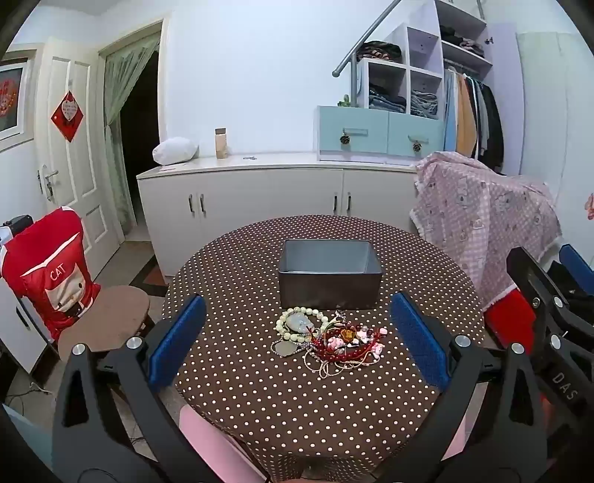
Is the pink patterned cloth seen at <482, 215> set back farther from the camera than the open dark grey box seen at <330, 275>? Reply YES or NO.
YES
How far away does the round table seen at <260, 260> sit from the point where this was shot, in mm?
435mm
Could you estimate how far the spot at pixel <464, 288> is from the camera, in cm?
32.3cm
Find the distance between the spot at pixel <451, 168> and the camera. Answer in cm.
84.5cm
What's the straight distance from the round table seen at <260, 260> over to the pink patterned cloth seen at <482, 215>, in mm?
794mm
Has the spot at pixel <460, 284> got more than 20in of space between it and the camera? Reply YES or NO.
NO
